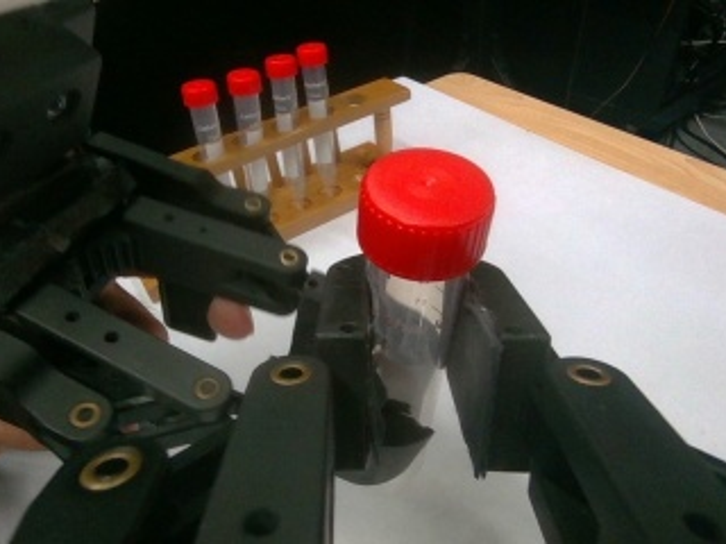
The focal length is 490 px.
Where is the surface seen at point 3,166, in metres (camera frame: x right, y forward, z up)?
(-0.086, 0.117, 0.025)

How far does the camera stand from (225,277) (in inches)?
5.62

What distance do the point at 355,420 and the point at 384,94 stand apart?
353mm

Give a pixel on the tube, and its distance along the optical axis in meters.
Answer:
(425, 307), 0.080 meters

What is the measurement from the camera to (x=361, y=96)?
0.390 metres

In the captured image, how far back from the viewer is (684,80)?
151.5 cm

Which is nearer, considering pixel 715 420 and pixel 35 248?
pixel 35 248

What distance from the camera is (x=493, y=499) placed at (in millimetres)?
237

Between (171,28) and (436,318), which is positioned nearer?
(436,318)

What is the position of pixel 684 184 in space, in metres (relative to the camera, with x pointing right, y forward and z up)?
(0.286, 0.436, 0.078)

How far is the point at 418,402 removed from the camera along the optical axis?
0.098 meters

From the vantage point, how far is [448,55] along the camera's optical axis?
1.554 m

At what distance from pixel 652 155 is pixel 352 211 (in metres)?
0.299

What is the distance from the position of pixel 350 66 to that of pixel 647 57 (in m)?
0.821

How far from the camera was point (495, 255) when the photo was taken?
0.364 m

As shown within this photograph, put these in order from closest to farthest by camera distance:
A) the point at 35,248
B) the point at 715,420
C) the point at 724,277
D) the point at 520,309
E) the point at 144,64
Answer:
1. the point at 520,309
2. the point at 35,248
3. the point at 715,420
4. the point at 724,277
5. the point at 144,64

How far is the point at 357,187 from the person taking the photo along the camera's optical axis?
1.377 feet

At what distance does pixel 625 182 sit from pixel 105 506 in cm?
45.0
